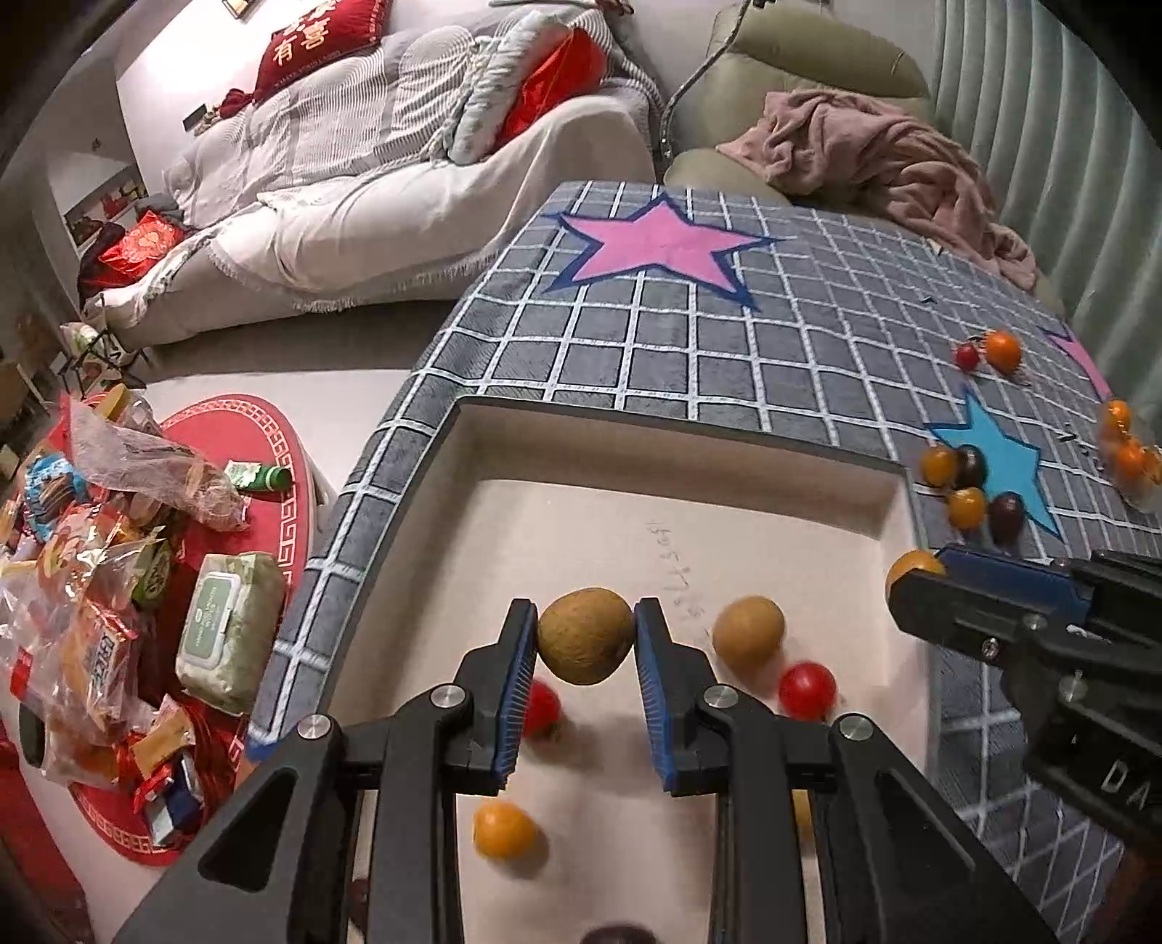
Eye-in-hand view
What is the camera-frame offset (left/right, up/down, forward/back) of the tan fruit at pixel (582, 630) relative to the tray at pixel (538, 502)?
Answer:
right 20 millimetres; down 30 millimetres; back 92 millimetres
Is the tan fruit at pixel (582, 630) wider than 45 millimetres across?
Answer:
no
